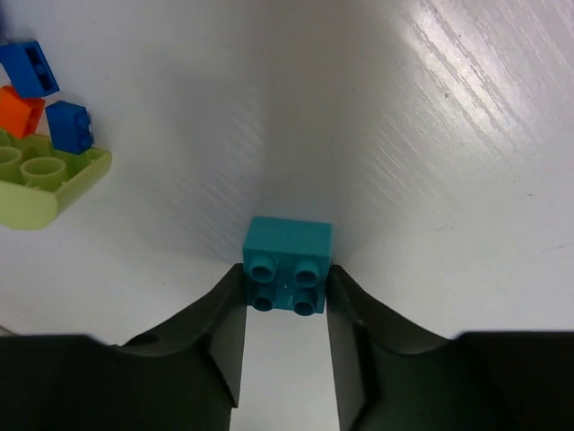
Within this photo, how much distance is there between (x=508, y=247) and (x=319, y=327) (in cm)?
9.1

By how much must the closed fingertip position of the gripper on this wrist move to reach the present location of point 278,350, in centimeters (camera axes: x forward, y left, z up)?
(4.1, 0.5, -4.9)

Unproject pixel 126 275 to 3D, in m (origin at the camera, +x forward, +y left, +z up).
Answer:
(0.172, 0.082, -0.027)

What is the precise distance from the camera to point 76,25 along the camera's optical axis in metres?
0.11

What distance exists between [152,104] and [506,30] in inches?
4.24

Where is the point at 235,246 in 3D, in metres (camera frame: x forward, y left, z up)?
(0.151, 0.025, -0.011)

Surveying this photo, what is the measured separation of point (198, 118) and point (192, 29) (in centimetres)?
2.7

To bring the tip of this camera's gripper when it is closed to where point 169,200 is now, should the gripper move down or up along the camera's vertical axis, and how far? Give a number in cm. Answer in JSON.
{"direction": "up", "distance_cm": 2.9}

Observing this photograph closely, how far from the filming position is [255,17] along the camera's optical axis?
0.10 m

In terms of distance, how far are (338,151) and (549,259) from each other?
0.09 m

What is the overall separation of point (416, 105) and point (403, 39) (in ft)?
0.06

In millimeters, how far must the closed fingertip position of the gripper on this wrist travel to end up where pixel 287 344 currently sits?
57

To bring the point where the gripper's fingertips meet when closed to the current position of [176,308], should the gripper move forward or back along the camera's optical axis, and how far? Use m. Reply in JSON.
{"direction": "forward", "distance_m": 0.033}

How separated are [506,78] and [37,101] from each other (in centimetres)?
15.0

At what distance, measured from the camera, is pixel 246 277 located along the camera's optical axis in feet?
0.43

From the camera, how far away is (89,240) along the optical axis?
0.529 feet

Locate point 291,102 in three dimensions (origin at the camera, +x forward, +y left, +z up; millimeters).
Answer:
(111, 1, 37)

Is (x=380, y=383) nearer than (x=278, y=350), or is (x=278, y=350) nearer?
(x=380, y=383)

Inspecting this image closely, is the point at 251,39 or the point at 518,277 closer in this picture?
the point at 251,39

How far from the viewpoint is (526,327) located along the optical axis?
0.15 meters

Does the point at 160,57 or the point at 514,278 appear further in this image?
the point at 514,278

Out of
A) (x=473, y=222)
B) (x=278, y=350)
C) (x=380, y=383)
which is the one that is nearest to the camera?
(x=380, y=383)

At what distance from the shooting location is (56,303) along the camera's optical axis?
19.5 centimetres

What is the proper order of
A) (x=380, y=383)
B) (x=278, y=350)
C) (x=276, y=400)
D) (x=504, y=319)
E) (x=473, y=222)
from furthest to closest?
(x=276, y=400) > (x=278, y=350) > (x=504, y=319) > (x=473, y=222) > (x=380, y=383)

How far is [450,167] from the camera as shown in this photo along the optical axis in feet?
0.38

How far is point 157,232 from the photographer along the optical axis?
152 mm

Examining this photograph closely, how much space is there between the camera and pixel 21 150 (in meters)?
0.13
